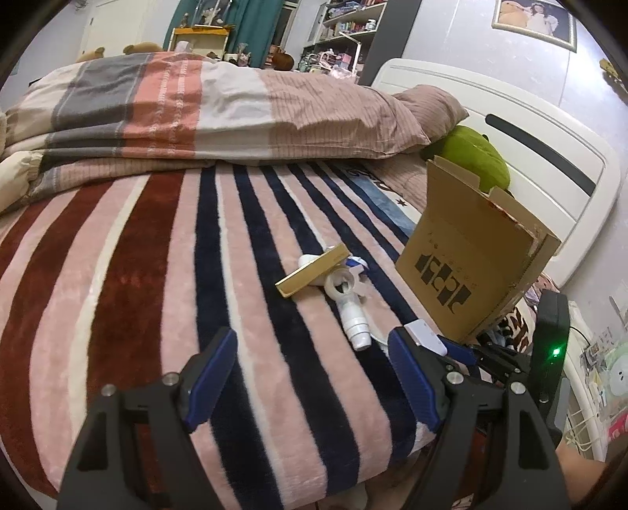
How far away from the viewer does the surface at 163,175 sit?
Somewhere near 38 centimetres.
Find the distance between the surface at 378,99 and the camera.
I'd estimate 54 centimetres.
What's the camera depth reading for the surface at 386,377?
Estimated at 20 centimetres.
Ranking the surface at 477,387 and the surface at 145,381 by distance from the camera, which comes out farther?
The surface at 145,381, by depth.
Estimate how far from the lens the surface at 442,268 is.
Maybe 26 centimetres.
